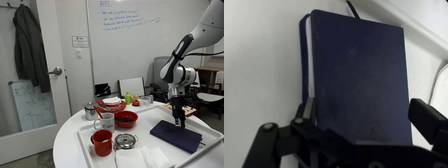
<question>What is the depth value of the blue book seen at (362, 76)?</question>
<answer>About 7.2 in</answer>
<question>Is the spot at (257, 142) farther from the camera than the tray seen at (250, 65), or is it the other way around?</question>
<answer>The tray seen at (250, 65)</answer>
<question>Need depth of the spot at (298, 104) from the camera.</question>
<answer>About 6.8 in</answer>
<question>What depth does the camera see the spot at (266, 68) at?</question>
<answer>About 6.2 in</answer>
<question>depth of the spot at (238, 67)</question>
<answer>About 5.8 in</answer>
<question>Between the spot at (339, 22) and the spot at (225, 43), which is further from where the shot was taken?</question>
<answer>The spot at (339, 22)</answer>
